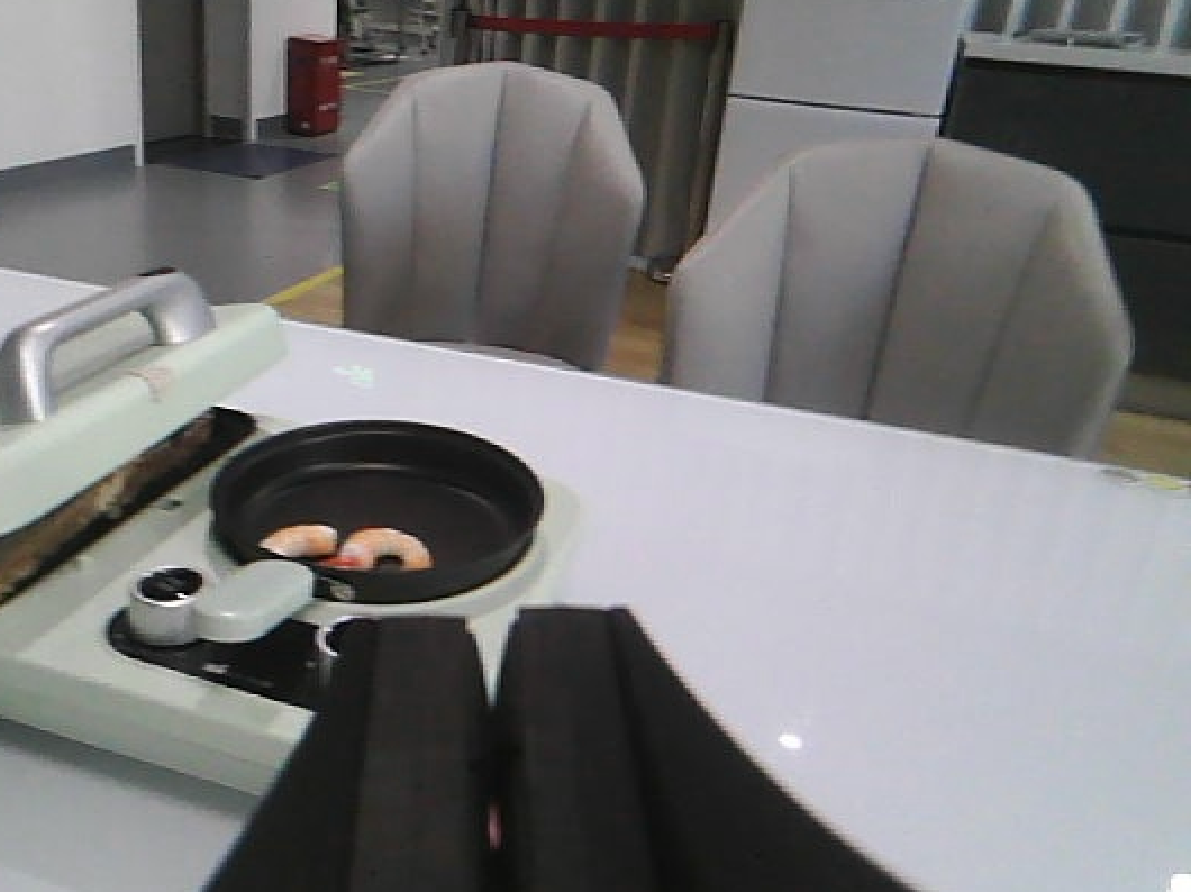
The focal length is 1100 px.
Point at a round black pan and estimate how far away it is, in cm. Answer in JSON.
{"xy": [434, 484], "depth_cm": 60.3}
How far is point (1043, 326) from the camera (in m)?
1.167
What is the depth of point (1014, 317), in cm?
120.0
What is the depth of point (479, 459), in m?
0.598
